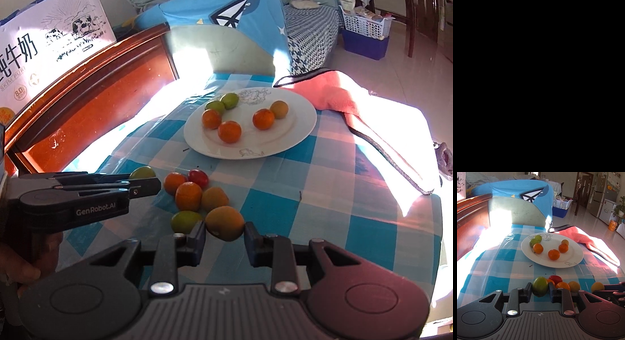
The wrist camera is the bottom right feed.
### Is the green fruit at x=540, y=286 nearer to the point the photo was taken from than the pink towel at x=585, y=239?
yes

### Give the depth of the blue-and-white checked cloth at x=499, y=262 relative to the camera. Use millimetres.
250 millimetres

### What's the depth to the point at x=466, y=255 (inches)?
9.9 inches

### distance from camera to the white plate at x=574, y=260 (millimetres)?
267 millimetres

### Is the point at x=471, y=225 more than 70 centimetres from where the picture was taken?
no

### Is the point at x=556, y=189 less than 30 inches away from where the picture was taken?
no

